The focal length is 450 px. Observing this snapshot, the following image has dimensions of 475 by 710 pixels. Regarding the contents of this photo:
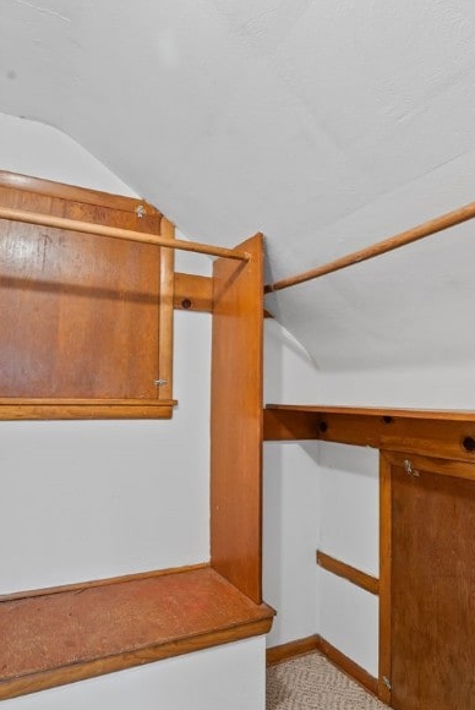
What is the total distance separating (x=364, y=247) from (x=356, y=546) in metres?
1.38

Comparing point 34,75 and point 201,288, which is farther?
point 201,288

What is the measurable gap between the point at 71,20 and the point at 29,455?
145cm

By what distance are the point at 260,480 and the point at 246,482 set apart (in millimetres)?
87

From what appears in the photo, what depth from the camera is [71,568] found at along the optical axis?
1.72 m

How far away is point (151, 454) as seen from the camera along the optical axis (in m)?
1.92

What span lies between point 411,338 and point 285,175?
0.75m

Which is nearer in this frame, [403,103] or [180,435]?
[403,103]

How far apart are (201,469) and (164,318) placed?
2.31 ft

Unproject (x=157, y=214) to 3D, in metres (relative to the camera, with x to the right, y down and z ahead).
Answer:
(-0.36, -0.62, 2.02)

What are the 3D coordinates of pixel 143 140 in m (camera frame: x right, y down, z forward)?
(-0.35, -0.79, 1.69)

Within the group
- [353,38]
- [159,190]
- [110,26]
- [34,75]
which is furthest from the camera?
[159,190]

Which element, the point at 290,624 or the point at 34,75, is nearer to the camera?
the point at 34,75

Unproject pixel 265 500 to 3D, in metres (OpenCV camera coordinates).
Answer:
(0.13, 0.72, 2.18)

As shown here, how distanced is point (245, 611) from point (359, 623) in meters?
0.79

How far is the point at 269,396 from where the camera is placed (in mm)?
2217

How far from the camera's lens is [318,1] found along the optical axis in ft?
3.57

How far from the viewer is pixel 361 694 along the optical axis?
1.91m

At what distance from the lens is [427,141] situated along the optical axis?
1.20 meters

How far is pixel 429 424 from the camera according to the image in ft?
5.74

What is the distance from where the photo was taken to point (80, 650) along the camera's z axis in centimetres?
130

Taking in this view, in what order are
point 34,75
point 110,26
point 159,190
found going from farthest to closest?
point 159,190 > point 34,75 > point 110,26

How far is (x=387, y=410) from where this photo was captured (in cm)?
155
